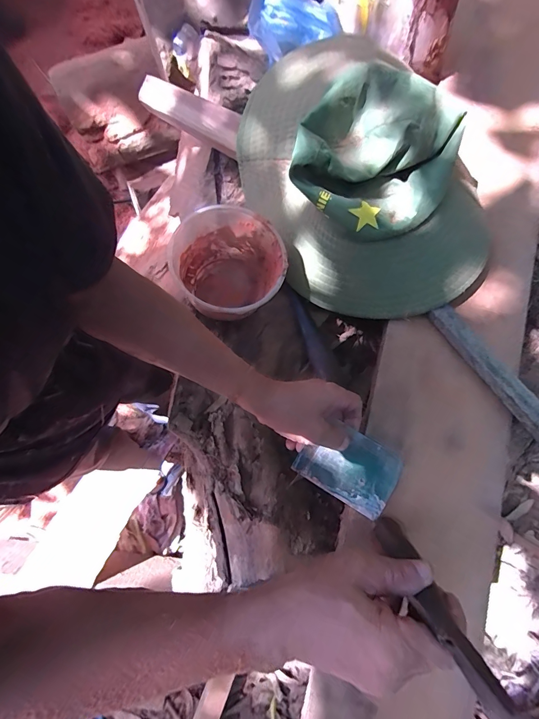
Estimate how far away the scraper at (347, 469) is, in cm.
41.8
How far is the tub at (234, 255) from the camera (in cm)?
47.0
